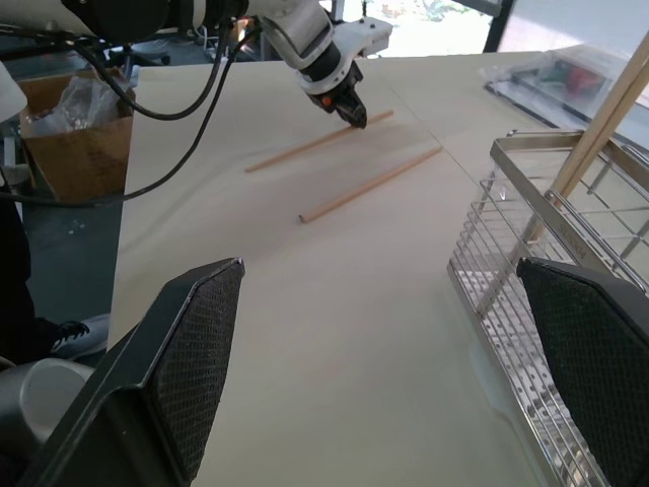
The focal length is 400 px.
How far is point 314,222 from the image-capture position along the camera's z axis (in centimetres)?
40.4

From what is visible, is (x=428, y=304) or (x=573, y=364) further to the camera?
(x=428, y=304)

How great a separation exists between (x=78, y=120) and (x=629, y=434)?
1519 mm

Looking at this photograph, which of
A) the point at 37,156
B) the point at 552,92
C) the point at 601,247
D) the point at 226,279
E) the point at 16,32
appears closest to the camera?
the point at 226,279

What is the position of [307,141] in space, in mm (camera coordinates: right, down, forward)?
(-15, -131, 513)

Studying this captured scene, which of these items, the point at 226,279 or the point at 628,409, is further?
the point at 226,279

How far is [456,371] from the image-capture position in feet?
0.970

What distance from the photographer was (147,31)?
27.9 centimetres

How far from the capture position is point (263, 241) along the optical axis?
1.246ft

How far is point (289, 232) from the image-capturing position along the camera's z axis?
0.390 metres

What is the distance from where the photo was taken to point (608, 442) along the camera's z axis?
2.70 inches

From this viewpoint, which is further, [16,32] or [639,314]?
[16,32]

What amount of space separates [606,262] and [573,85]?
58.4 cm

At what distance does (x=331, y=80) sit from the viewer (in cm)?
45.0

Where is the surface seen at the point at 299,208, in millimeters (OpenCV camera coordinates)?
(-21, -36, 418)

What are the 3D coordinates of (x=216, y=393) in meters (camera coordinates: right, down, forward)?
(-0.020, 0.030, 0.079)

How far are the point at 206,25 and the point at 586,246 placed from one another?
31.3cm

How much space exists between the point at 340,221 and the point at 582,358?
0.336 metres

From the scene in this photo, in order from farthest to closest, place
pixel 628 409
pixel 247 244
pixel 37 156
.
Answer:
pixel 37 156 → pixel 247 244 → pixel 628 409

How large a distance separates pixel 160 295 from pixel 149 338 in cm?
1.2

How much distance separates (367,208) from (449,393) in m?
0.207

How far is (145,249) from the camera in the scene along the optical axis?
1.202 feet

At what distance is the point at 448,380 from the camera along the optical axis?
0.951 feet
